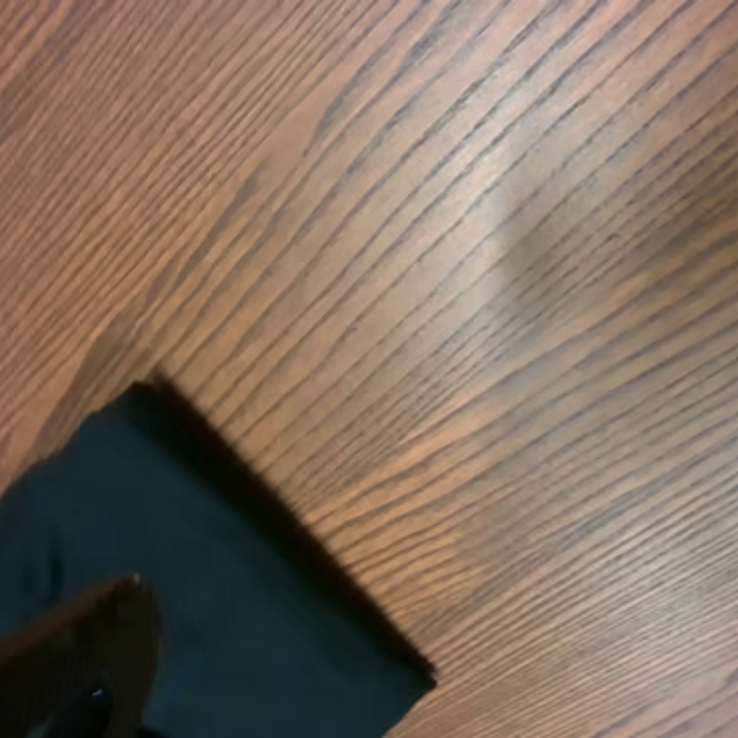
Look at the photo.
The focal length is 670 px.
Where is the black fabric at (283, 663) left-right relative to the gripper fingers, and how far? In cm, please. Estimate: 8.7cm left.
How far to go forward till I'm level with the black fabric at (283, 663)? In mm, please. 153mm from the fingertips.
